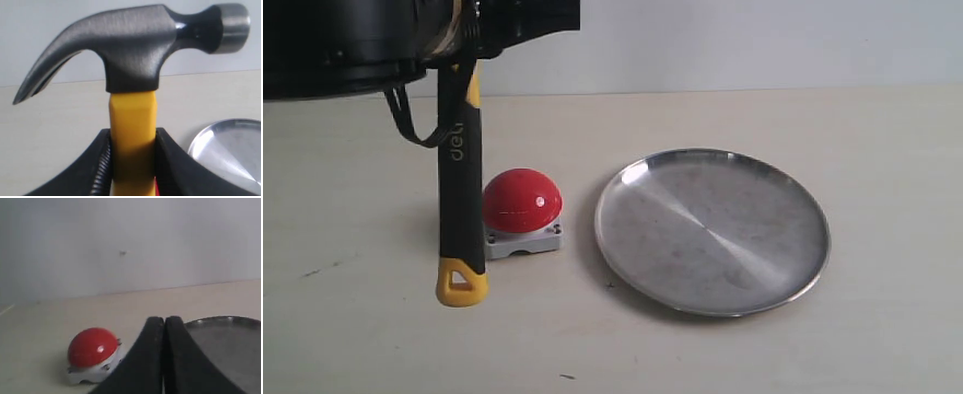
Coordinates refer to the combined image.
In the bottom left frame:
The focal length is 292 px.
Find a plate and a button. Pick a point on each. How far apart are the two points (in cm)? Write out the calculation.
Plate: at (253, 357), depth ≈ 47.3 cm
Button: at (93, 349), depth ≈ 49.1 cm
Offset across the image ≈ 26.3 cm
Depth offset = 49.1 - 47.3 = 1.8 cm
Distance = √(offset across the image² + depth offset²) = √(26.3² + 1.8²) = 26.4 cm
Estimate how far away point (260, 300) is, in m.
0.62
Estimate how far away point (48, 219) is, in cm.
80.9
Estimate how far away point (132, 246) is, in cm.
78.4
